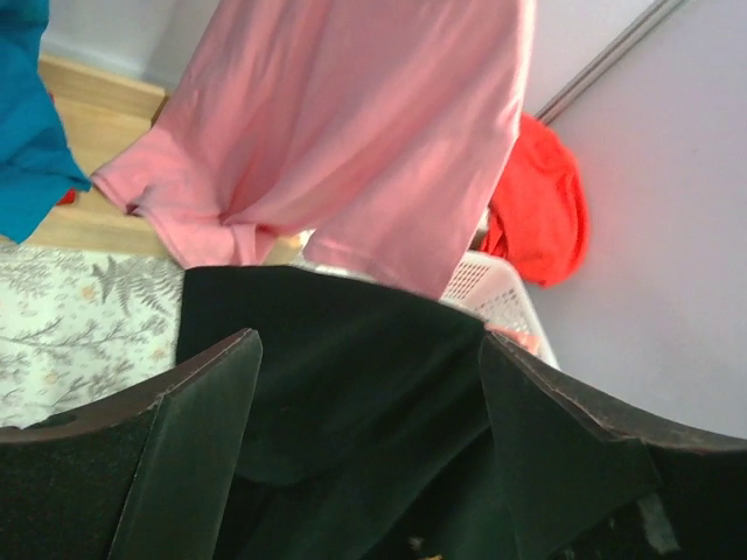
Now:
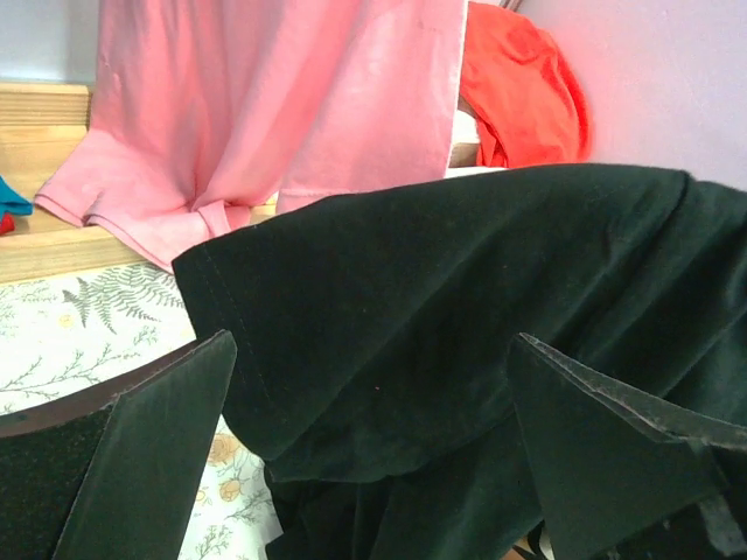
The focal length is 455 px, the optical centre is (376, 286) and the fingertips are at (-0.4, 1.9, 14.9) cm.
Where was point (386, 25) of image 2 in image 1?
[442, 148]
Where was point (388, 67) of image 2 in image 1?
[433, 177]
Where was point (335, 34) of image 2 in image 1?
[398, 135]
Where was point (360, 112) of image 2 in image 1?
[400, 202]
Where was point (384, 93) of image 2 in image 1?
[424, 195]
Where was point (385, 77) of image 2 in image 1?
[429, 184]
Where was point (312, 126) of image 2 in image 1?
[356, 198]
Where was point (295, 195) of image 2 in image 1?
[324, 246]
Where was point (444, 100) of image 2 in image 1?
[470, 216]
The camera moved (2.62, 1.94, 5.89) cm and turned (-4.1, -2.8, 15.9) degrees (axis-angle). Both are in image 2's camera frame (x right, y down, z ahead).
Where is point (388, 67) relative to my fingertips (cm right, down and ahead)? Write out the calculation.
In image 1: (433, 177)
Lens distortion: small
Corrected for the turn = (433, 177) rotated by (4.1, 2.8, -15.9) degrees = (419, 127)
Disparity in y = 127 - 67 = 60 px
Pixels from centre = 127 - 286 = -159 px
Depth = (focal length * move down - pixels from centre * move ahead) / disparity = (455 * 1.94 - (-159) * 5.89) / 60 = (882.7 - (-936.51)) / 60 = 1819.21 / 60 = 30.3 cm
Right of the camera ≈ 0.8 cm
Down from the camera ≈ -14.8 cm
Offset = (right, down, depth) - fingertips = (0.8, -14.8, 30.3) - (-0.4, 1.9, 14.9) = (1.2, -16.7, 15.4) cm
Would closing now pinch that exact spot? no
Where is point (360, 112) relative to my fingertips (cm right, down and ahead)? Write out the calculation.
In image 1: (400, 202)
Lens distortion: small
Corrected for the turn = (400, 202) rotated by (4.1, 2.8, -15.9) degrees = (394, 161)
Disparity in y = 161 - 112 = 49 px
Pixels from centre = 161 - 286 = -125 px
Depth = (focal length * move down - pixels from centre * move ahead) / disparity = (455 * 1.94 - (-125) * 5.89) / 49 = (882.7 - (-736.25)) / 49 = 1618.95 / 49 = 33.0 cm
Right of the camera = (x - centre x) * depth / focal length = (360 - 376) * 33.0 / 455 = -1.2 cm
Down from the camera = (y - centre y) * depth / focal length = (112 - 286) * 33.0 / 455 = -12.6 cm
Offset = (right, down, depth) - fingertips = (-1.2, -12.6, 33.0) - (-0.4, 1.9, 14.9) = (-0.8, -14.5, 18.1) cm
Would closing now pinch that exact spot? no
